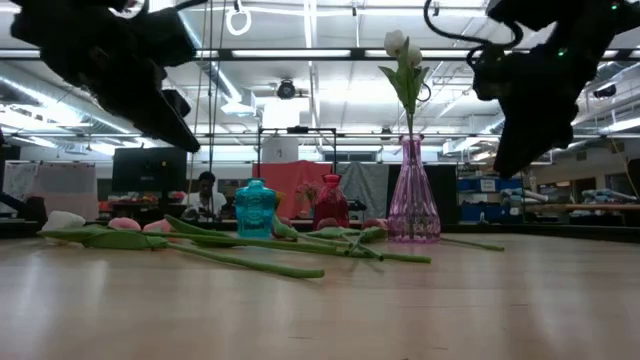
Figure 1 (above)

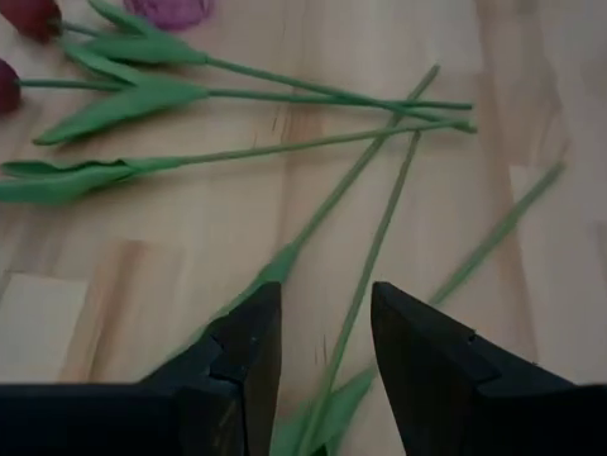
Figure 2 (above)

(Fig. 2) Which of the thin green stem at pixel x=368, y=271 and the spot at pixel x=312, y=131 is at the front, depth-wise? thin green stem at pixel x=368, y=271
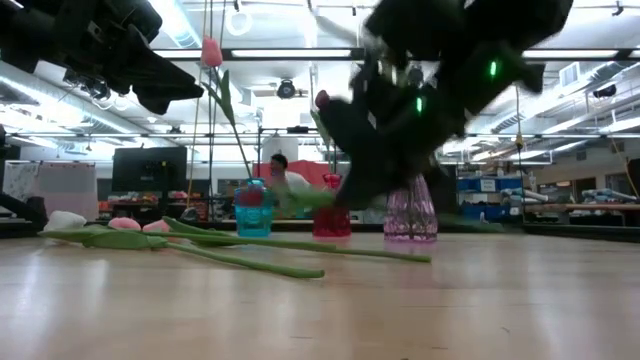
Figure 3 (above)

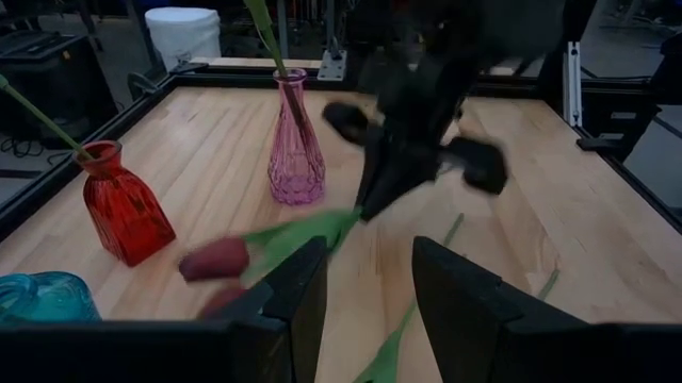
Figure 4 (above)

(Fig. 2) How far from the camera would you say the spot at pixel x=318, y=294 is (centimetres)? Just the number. 21.7
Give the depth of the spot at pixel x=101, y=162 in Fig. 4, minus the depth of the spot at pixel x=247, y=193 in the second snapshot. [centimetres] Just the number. 4.9
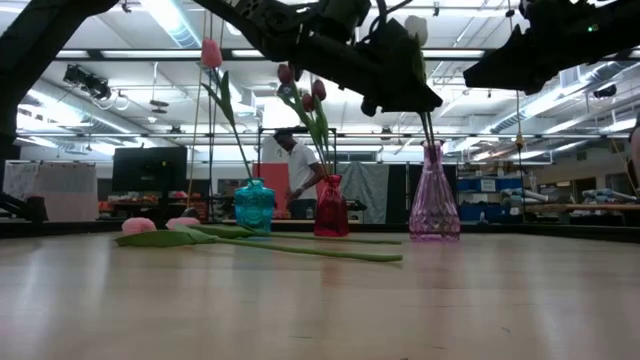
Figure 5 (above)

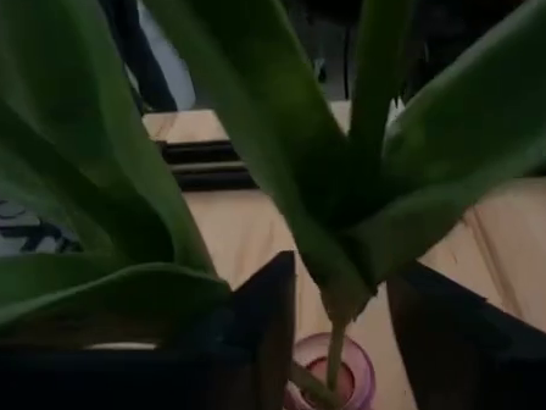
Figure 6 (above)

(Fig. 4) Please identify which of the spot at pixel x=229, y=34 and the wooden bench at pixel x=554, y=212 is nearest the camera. wooden bench at pixel x=554, y=212
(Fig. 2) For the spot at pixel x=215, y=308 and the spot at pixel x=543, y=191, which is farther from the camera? spot at pixel x=543, y=191
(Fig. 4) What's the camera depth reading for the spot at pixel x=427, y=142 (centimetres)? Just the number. 29.4
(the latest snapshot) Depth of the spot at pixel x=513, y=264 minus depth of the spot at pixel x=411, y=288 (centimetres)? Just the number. 22.7
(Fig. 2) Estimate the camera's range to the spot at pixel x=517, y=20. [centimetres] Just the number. 32.7
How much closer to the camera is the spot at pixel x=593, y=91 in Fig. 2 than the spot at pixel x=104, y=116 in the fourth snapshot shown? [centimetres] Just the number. 188.5
